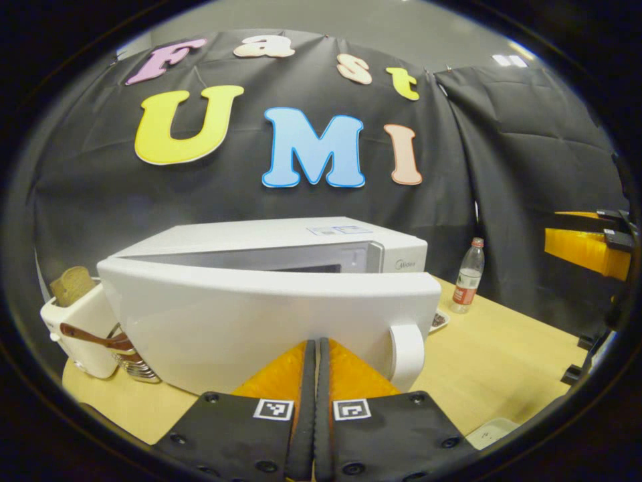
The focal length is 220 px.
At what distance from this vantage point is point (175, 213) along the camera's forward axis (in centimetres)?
49.3

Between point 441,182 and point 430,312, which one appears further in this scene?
point 441,182

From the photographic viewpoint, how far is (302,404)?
0.219 ft

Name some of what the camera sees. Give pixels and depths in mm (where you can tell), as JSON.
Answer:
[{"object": "white boxy microwave oven", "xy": [293, 248], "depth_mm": 238}, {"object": "pale wooden tabletop", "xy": [493, 348]}]

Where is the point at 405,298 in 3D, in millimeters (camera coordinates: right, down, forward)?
(59, 45, 137)

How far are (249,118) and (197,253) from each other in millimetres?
543

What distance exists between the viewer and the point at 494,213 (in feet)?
2.34

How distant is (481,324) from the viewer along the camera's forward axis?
16.40 inches

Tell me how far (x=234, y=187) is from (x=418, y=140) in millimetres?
809

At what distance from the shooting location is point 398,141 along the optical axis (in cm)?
75.4

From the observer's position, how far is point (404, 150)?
77.0cm

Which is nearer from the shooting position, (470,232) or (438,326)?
(438,326)

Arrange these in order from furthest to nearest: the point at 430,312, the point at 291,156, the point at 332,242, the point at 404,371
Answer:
the point at 291,156 → the point at 332,242 → the point at 430,312 → the point at 404,371

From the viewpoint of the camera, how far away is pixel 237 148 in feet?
1.74

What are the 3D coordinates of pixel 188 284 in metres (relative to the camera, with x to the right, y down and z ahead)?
(-0.091, 0.033, 0.125)

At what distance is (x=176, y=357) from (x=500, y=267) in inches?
42.40

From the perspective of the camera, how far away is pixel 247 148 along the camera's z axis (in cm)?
54.3

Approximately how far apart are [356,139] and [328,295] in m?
0.72
